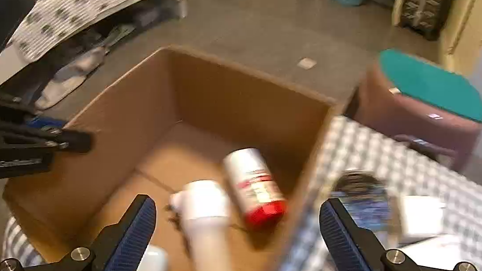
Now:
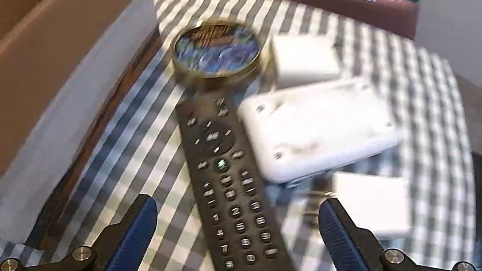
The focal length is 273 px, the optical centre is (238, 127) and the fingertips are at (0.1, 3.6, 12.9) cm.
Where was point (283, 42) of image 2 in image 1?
[409, 201]
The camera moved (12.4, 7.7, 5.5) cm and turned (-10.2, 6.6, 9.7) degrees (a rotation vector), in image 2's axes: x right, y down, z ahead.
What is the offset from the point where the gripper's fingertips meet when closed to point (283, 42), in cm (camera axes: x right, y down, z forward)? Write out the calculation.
Same point in image 1: (409, 201)
Lens distortion: too large to triangulate
Estimated depth ≈ 21.2 cm
Right of the camera ≈ 3.6 cm
Down from the camera ≈ -6.9 cm
From the fingertips = (right, down, depth) - fingertips = (3.6, -6.9, 21.2) - (0.1, 3.6, 12.9) = (3.5, -10.5, 8.3) cm
Between the fingers? no
